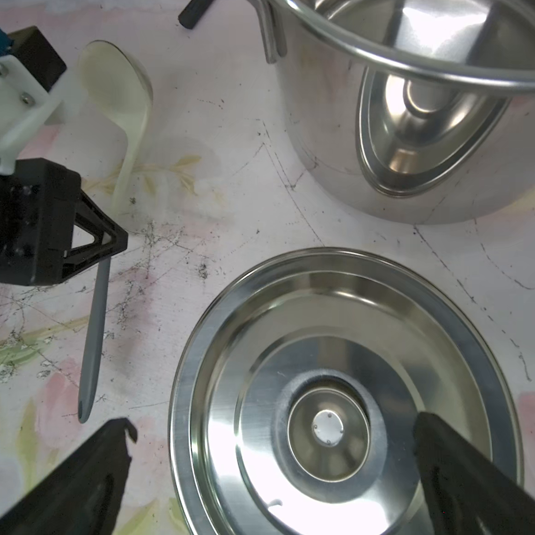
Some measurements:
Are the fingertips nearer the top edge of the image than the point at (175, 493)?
Yes.

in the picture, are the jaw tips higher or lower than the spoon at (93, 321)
Lower.

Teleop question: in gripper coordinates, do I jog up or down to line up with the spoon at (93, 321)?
Down.

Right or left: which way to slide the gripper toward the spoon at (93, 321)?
Left.

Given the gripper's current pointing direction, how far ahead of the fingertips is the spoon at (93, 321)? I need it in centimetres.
15.8cm.

